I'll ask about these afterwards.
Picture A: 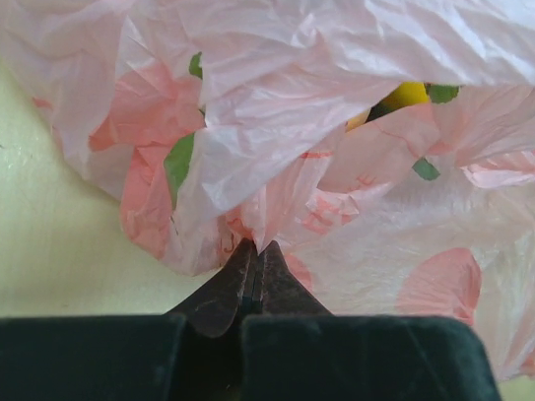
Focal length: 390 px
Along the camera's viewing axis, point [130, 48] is 13.9 cm out.
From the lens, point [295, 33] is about 11.2 cm away.
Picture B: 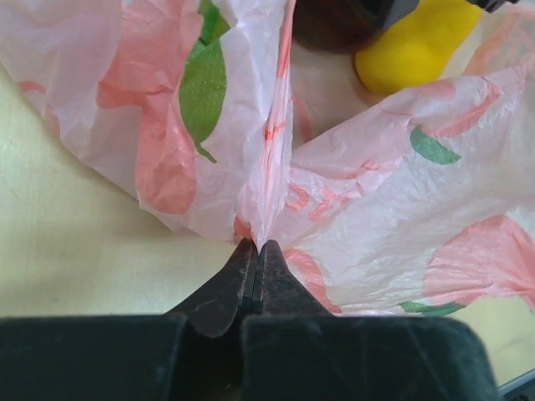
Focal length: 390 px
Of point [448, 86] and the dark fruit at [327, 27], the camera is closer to point [448, 86].
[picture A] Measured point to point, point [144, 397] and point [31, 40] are 17.6 cm apart.
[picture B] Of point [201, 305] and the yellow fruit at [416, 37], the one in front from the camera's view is point [201, 305].
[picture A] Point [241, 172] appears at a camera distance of 12.1 cm.
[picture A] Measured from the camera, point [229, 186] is 12.2 cm away.
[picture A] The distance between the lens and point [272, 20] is 11.2 cm.
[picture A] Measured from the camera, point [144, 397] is 3.1 cm away.
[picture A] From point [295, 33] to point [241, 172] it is 4.4 cm.
